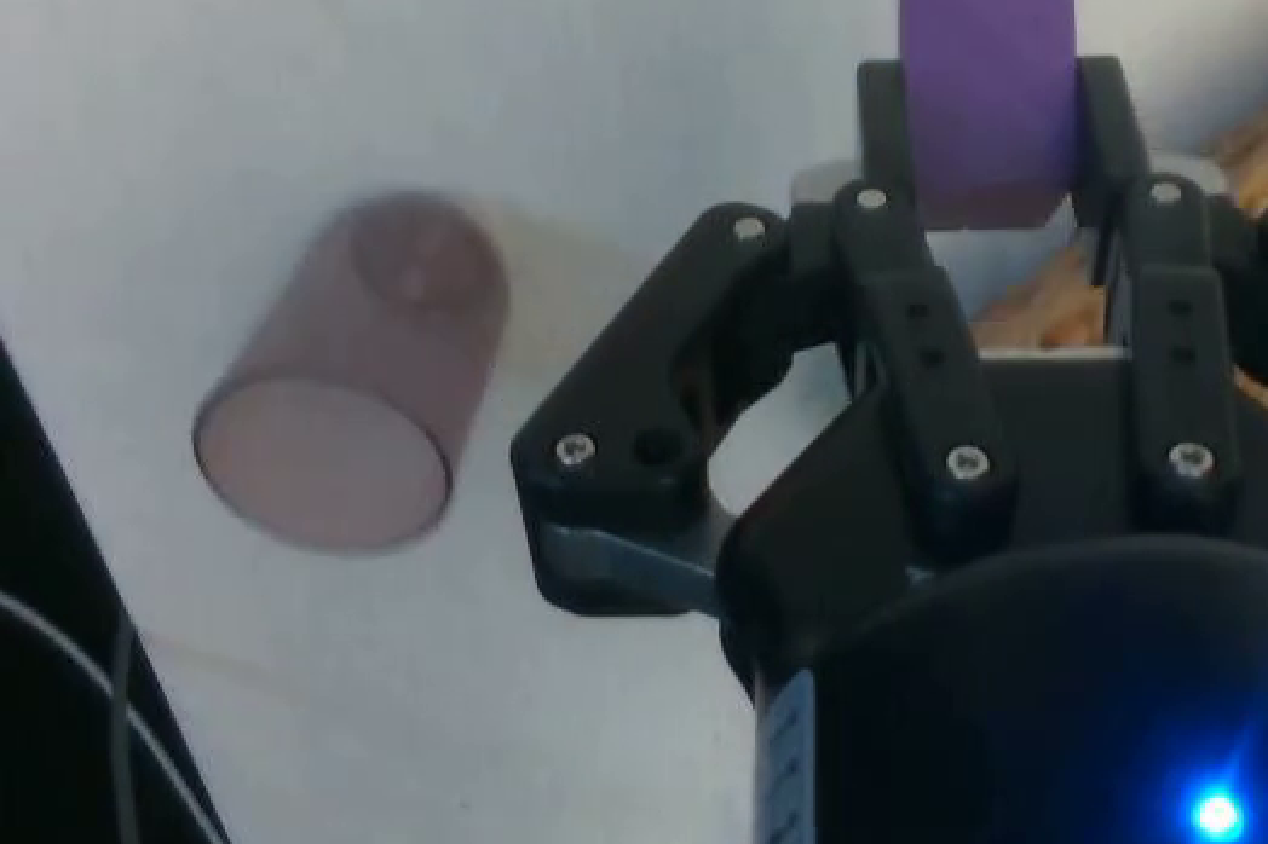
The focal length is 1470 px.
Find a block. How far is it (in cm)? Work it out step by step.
Location: (988, 76)
Edges: (907, 85), (1078, 78)
Apparent size = sqrt((1078 - 907)^2 + (85 - 78)^2) = 171 px
Actual size ≈ 2.5 cm
Depth = focal length * actual size / apparent size = 1470 * 2.5 / 171 = 21.5 cm
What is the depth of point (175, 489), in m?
0.55
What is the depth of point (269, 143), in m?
0.45
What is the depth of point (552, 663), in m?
0.60
